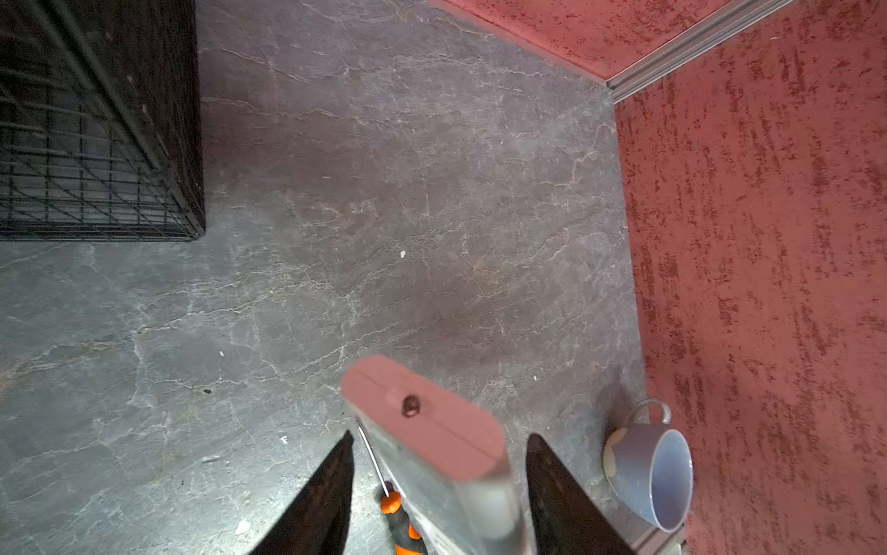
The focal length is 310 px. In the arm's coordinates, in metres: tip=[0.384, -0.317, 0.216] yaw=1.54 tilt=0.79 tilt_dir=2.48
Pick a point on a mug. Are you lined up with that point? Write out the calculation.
Mug: pixel (648, 461)
Going straight down, the gripper lands at: (437, 456)
Error right in the image ≈ 0.392 m
Error up in the image ≈ -0.124 m
Image right, in the arm's axes = (cos(yaw), sin(yaw)) = (cos(1.54), sin(1.54)) = (0.031, 1.000)
Image up, in the arm's axes = (-sin(yaw), cos(yaw)) = (-1.000, 0.031)
Move = error right × image right + error up × image up = 0.392 × (0.031, 1.000) + (-0.124) × (-1.000, 0.031) = (0.136, 0.388) m
Target = tip + move = (0.384, -0.317) + (0.136, 0.388) = (0.520, 0.071) m
Distance to move = √(0.136² + 0.388²) = 0.411 m
Lined up (within 0.02 m)? 0.411 ≥ 0.02, so no
